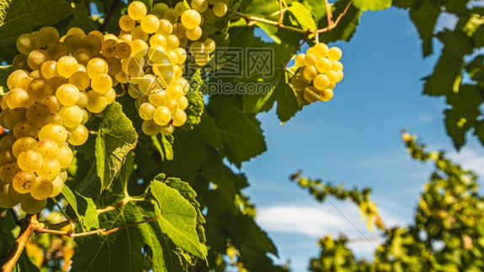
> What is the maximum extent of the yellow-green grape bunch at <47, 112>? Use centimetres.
11.3 centimetres
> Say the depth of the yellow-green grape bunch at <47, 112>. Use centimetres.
28.1 centimetres
